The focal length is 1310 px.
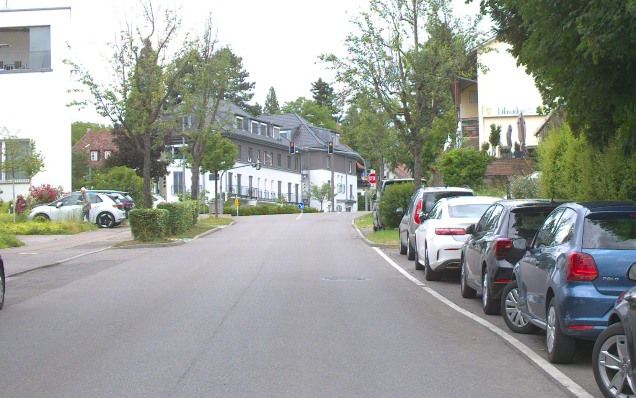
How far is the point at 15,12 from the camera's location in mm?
70717

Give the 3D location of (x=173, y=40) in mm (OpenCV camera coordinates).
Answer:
(-4145, -4493, 37567)

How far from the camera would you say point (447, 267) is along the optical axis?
21.6m

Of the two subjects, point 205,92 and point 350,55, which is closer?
point 350,55

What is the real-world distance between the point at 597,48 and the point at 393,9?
2471 centimetres

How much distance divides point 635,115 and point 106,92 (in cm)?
2135

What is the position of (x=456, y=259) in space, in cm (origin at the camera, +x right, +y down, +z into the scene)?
(227, 98, 2142)

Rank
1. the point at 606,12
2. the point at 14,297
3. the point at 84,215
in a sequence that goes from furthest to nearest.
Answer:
the point at 84,215 → the point at 14,297 → the point at 606,12

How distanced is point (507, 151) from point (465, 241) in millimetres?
49667

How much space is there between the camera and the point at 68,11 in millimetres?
70324

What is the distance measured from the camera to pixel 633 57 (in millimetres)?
15977

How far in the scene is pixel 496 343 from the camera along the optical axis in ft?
42.9

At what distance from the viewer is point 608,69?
1846cm

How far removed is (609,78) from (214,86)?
36678 millimetres

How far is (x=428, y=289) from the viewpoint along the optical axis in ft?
66.3

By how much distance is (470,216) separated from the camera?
21.7 m

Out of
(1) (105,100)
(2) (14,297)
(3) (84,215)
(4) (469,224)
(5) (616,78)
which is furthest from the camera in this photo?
(3) (84,215)

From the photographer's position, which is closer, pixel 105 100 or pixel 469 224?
pixel 469 224

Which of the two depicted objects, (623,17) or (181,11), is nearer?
(623,17)

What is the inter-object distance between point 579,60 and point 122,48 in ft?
73.2

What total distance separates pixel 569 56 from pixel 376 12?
67.5ft

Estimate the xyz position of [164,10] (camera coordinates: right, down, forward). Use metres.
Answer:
(-4.50, -5.49, 38.56)

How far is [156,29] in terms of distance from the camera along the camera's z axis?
38582 millimetres
